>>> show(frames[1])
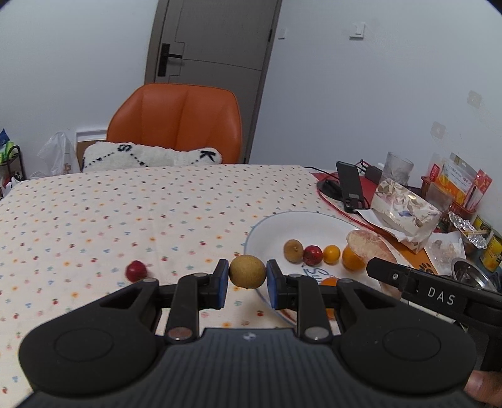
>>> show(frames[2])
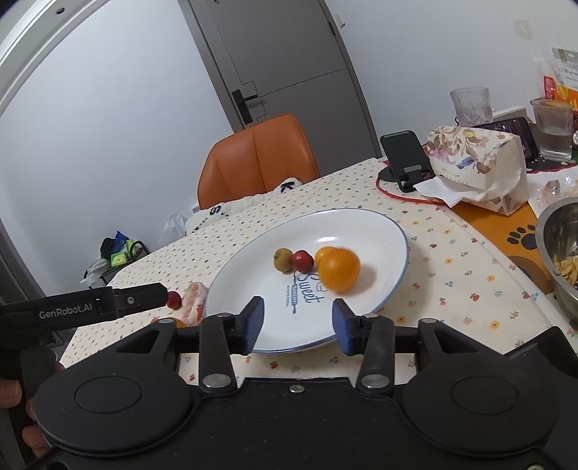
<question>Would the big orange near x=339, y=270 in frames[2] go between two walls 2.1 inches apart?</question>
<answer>yes</answer>
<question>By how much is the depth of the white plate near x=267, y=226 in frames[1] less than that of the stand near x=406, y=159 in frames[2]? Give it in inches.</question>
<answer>4.2 inches</answer>
